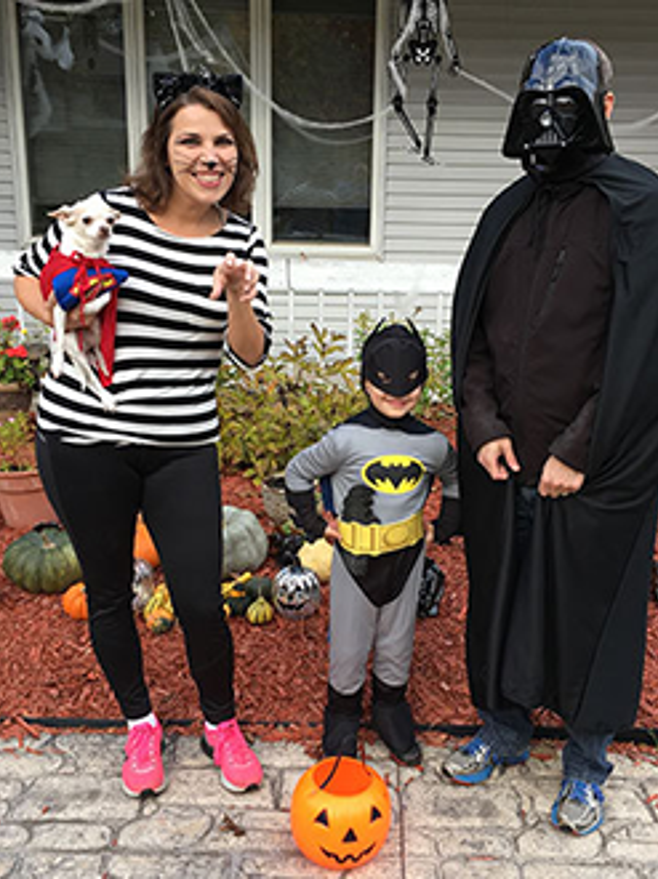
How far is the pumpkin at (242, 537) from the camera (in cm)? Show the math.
Edge pixels: (233, 505), (233, 575)
Real size ≈ 30.6 cm
Size in the image = 575 − 505 = 70 px
Focal length ≈ 1020 px
Depth = focal length × real size ÷ size in the image = 1020 × 30.6 ÷ 70 = 445.9 cm
